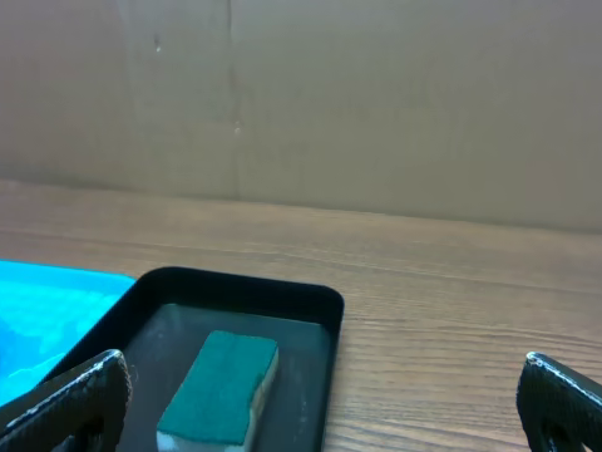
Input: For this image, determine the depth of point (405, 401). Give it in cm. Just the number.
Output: 30.9
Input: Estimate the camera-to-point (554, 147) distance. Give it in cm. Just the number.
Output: 52.1
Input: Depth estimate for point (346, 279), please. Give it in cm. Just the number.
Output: 45.8
